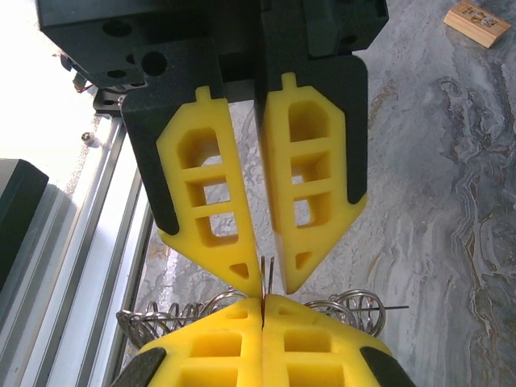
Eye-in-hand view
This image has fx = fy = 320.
how much do we translate the arm in the plane at right angles to the fingers to target the small wooden block
Roughly is fine. Answer in a sentence.
=> Lining up the fingers on the small wooden block means moving them 0.23 m to the right and 0.10 m up.
Question for the scene: gripper goes 0.2 m ahead in its facing direction — is the small wooden block still beyond it?
=> yes
